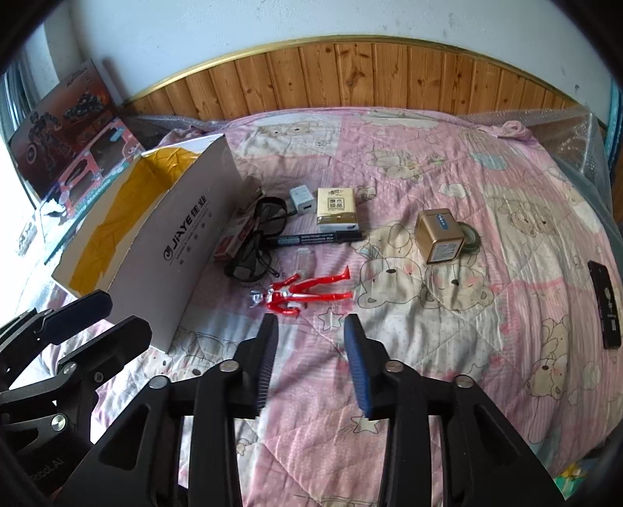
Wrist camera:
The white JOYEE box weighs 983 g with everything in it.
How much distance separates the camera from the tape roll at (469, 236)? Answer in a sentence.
Its depth is about 28.7 centimeters.

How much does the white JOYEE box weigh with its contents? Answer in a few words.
983 g

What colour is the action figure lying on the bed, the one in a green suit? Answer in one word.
Red

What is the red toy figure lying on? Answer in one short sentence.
The red toy figure is lying on the pink patterned quilt.

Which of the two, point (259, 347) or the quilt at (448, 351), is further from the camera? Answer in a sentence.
My answer is the quilt at (448, 351).

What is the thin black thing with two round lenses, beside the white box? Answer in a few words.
A pair of glasses

